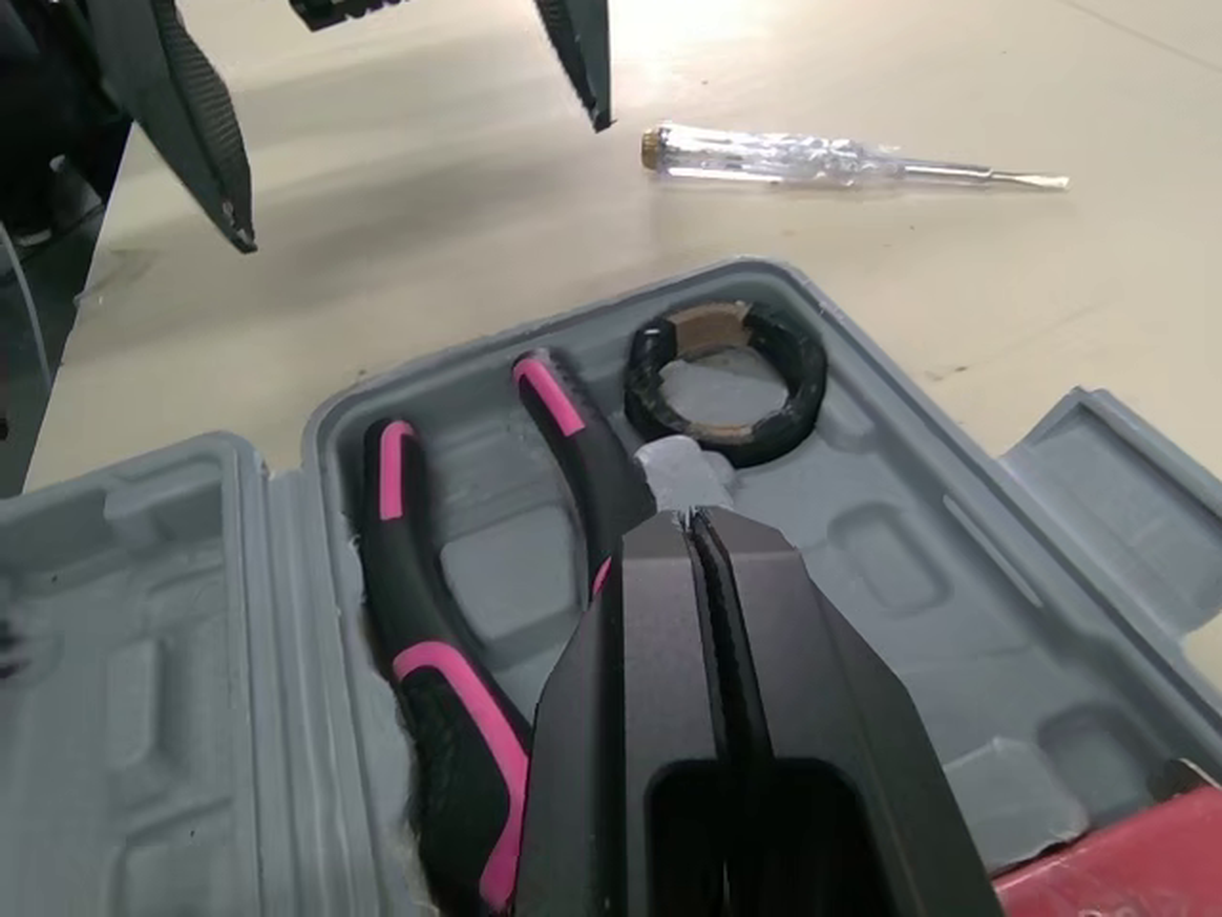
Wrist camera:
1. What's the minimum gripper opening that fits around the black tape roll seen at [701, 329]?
4.3 centimetres.
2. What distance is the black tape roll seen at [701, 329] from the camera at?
17.0 centimetres.
